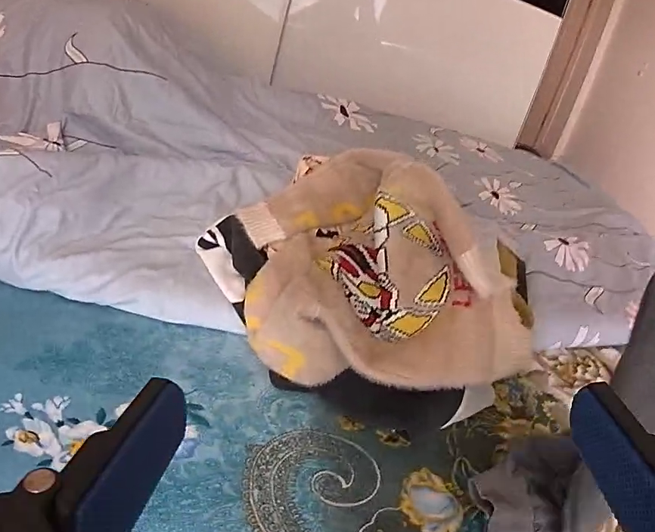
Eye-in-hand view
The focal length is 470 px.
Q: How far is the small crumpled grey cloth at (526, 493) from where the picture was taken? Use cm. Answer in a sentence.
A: The small crumpled grey cloth at (526, 493) is at a depth of 45.8 cm.
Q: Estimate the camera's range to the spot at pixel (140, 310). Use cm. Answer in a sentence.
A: The camera is separated from the spot at pixel (140, 310) by 59.9 cm.
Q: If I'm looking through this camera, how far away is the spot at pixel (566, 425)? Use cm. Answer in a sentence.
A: Seen from the camera, the spot at pixel (566, 425) lies at a depth of 57.7 cm.
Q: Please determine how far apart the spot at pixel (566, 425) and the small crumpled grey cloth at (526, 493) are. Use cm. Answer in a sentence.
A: The Euclidean distance from the spot at pixel (566, 425) to the small crumpled grey cloth at (526, 493) measures 16.9 cm.
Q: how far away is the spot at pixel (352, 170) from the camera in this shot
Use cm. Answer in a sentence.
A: The camera is separated from the spot at pixel (352, 170) by 72.2 cm.
